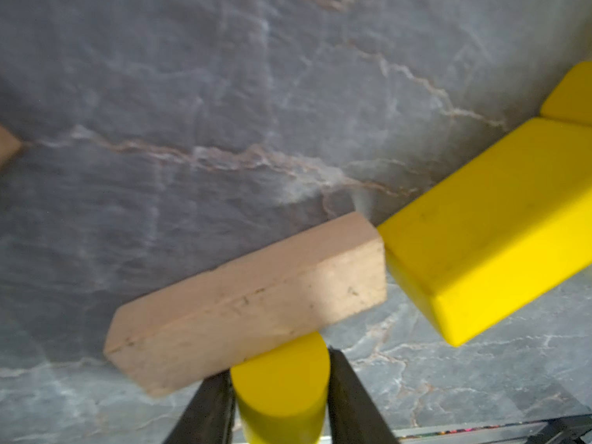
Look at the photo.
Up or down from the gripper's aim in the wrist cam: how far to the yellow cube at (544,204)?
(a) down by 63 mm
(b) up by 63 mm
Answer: (b) up by 63 mm
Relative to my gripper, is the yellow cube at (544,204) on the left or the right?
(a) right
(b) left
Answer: (a) right
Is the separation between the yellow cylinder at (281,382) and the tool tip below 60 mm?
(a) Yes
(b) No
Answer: (a) Yes
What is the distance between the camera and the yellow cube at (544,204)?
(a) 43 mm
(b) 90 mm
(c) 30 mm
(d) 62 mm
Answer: (d) 62 mm
